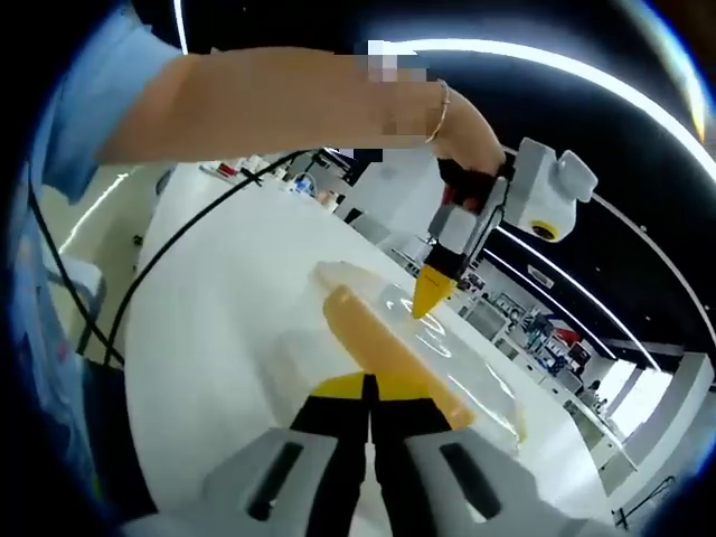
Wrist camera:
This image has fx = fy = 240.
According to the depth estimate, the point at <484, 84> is 1.673 m from the camera.
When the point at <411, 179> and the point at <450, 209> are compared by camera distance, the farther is the point at <411, 179>.
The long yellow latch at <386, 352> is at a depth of 0.134 m.
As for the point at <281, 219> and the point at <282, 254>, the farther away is the point at <281, 219>.
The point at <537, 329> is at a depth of 4.084 m.
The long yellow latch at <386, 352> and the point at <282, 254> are 0.286 m apart.
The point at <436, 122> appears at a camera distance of 0.142 m.
